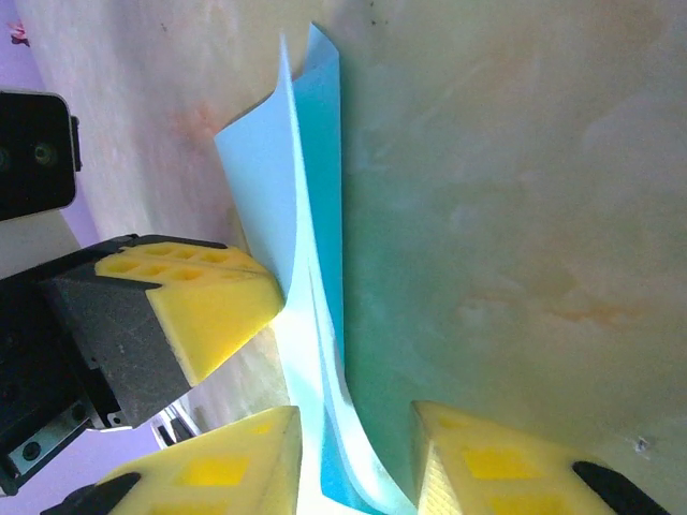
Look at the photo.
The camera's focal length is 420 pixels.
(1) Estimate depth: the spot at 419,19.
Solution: roughly 2.9 in
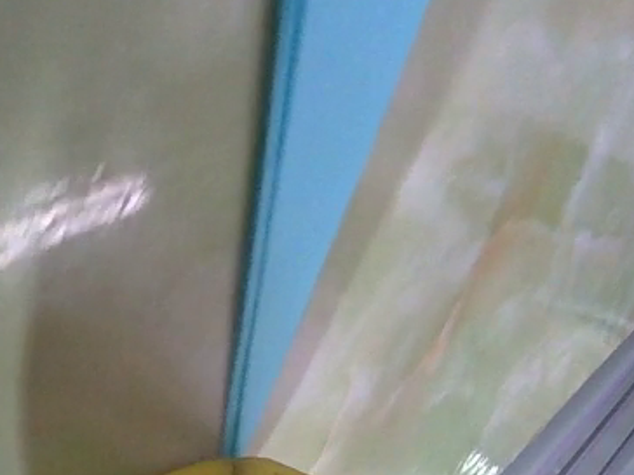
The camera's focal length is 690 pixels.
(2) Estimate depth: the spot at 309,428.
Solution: roughly 4.2 in
